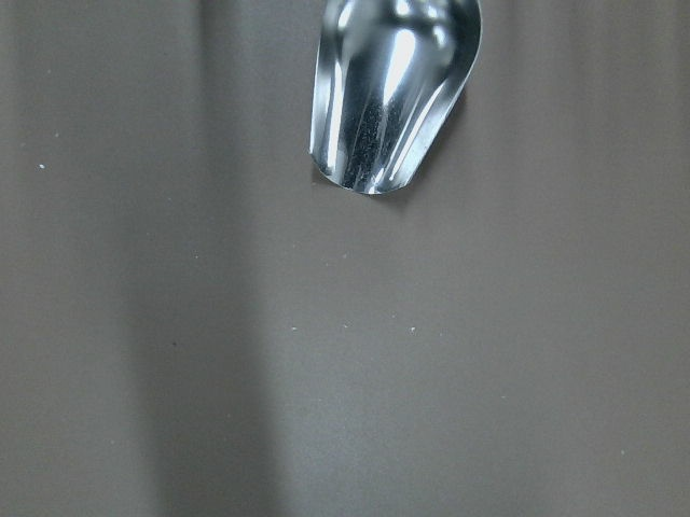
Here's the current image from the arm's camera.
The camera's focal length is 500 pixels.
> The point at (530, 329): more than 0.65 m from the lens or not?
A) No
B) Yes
A
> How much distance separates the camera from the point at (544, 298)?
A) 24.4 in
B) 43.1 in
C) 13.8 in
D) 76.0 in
C
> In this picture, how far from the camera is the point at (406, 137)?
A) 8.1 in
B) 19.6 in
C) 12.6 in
C
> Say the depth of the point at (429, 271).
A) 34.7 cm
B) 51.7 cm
A
